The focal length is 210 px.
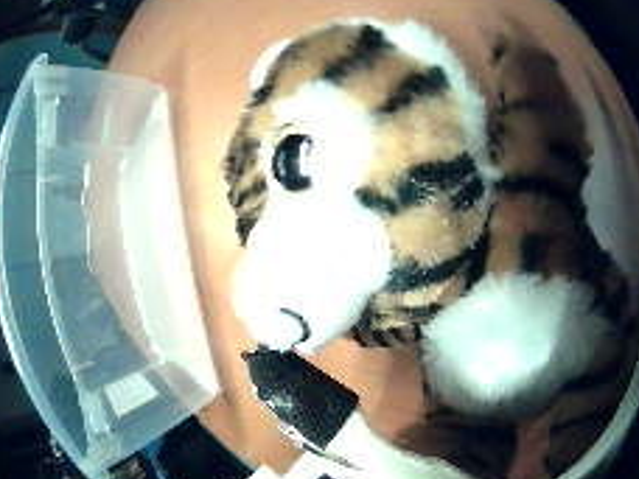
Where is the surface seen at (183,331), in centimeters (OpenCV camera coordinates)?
(-13.0, 8.9, 16.5)

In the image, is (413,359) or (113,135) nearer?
(413,359)

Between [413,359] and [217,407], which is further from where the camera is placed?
[217,407]

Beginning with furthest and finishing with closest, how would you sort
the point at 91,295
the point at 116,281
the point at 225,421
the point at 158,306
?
the point at 225,421 → the point at 158,306 → the point at 116,281 → the point at 91,295

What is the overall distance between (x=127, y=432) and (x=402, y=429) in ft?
0.753

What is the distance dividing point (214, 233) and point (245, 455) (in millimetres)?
316

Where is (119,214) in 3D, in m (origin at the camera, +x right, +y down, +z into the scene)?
(-0.168, -0.028, 0.131)

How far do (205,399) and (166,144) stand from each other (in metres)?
0.296

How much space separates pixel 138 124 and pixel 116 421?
0.293m

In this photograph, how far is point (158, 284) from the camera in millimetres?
153

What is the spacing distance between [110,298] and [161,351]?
0.069 metres

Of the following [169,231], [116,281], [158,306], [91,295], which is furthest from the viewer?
[169,231]

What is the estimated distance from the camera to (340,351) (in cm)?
12.1

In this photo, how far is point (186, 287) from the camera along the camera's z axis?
0.178 m

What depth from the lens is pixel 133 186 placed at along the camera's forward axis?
0.146 metres

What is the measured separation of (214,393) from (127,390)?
106mm

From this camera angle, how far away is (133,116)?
15.1cm

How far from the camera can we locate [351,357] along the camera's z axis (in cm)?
11.8

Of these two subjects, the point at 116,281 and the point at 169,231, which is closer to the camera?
the point at 116,281

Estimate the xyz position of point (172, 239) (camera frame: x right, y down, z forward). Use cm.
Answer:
(-14.2, -0.3, 17.5)

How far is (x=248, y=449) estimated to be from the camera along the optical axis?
18.7 centimetres

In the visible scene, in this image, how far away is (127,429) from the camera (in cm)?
8.6

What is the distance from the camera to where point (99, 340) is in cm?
9.4
